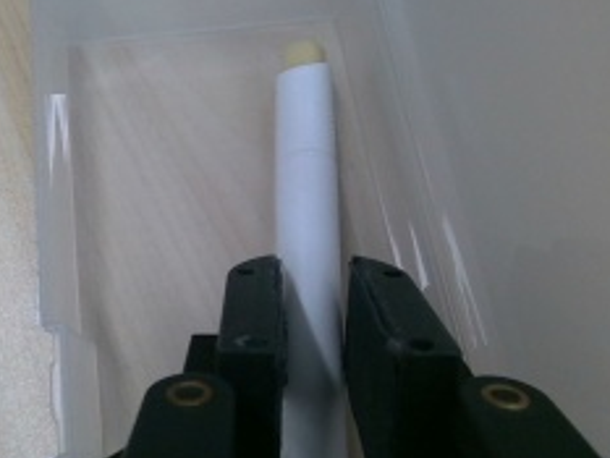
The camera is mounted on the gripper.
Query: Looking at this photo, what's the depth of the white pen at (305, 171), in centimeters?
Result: About 9.6 centimeters.
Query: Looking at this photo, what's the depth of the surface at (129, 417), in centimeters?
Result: About 10.7 centimeters.
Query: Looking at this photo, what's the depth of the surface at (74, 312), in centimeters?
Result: About 11.3 centimeters.
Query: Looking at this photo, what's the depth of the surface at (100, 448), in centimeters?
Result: About 10.4 centimeters.
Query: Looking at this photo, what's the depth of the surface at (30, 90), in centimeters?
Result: About 13.1 centimeters.
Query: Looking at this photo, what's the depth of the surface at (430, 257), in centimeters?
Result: About 12.7 centimeters.
